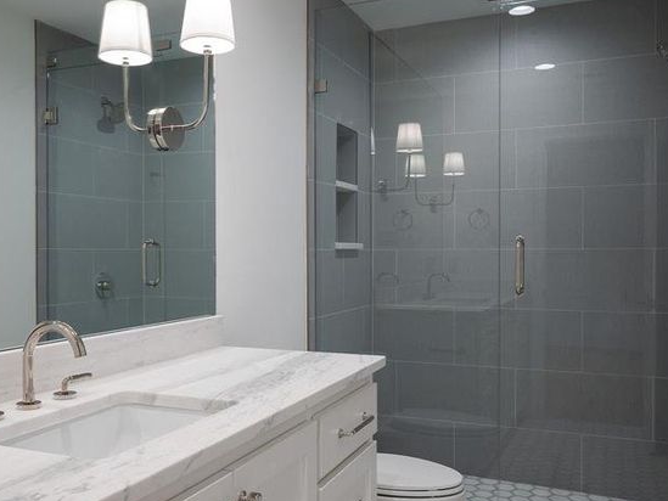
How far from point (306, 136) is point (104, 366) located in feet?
5.06

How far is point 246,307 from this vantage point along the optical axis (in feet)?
7.79

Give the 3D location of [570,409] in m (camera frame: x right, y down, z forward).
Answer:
(0.95, 0.65, 2.93)

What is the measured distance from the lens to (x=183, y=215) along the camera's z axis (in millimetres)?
1999

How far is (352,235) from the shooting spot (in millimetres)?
3072

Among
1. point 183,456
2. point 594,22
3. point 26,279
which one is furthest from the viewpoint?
point 594,22

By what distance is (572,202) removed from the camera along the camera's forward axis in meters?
2.90

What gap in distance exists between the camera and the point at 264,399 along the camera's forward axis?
1.34 meters

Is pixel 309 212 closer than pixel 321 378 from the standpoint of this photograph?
No

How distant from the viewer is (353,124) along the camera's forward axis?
3.06 metres

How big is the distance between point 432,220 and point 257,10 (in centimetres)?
111

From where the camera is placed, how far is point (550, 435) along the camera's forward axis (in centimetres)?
294

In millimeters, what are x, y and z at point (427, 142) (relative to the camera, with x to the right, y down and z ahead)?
(386, -450, 3004)

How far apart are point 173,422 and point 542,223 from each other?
1983 millimetres

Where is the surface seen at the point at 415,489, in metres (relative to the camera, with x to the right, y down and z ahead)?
(0.26, 0.79, 2.30)

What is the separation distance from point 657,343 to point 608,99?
3.17 feet

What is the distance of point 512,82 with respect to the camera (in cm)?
294

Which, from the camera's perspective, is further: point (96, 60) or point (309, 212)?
point (309, 212)

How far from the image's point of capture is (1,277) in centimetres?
135

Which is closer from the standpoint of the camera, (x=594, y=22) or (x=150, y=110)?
(x=150, y=110)

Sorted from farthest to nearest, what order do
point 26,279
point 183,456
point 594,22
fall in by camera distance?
point 594,22
point 26,279
point 183,456

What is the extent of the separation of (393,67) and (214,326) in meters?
1.50

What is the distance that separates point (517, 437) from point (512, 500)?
255mm
